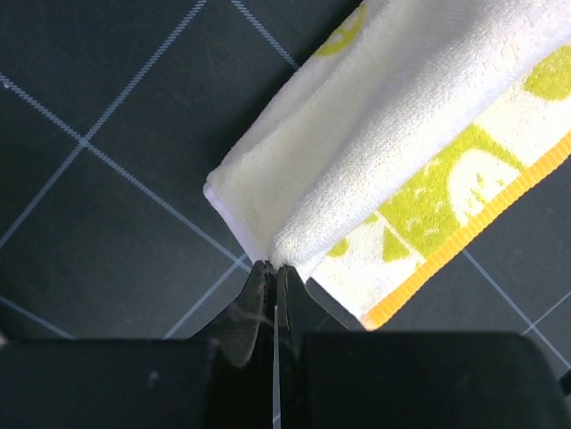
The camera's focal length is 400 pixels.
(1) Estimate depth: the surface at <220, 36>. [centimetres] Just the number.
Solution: 20
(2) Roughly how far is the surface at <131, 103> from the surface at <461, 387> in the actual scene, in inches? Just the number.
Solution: 8
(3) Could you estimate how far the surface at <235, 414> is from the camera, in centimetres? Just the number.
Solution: 5
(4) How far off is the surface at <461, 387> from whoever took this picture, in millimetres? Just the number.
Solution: 31
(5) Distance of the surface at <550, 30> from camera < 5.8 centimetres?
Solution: No
